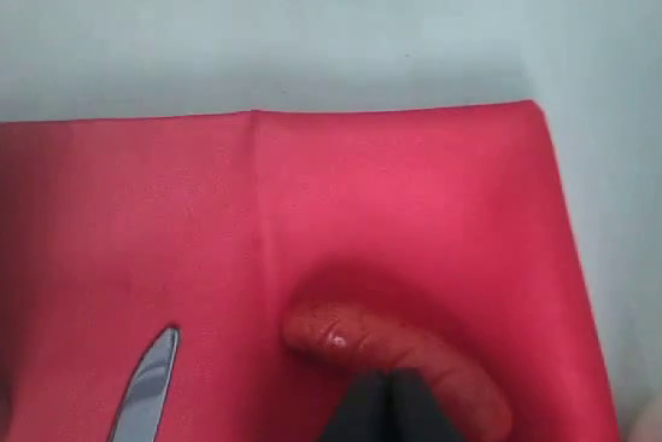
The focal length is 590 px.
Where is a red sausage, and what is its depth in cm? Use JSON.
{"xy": [341, 333], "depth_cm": 22.3}
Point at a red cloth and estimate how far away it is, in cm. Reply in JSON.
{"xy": [140, 225], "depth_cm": 25.1}
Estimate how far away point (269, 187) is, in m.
0.26
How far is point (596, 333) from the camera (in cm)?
24.9
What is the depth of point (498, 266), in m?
0.26
